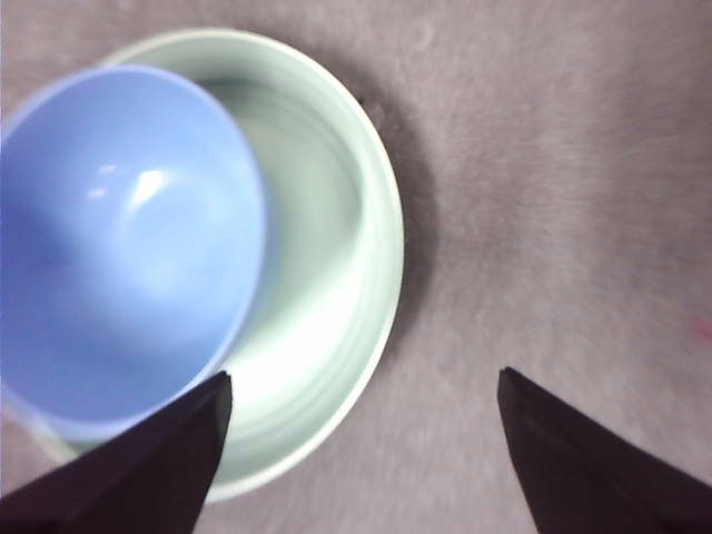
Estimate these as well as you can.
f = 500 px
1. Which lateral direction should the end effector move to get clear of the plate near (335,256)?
right
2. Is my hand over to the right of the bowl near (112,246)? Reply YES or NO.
YES
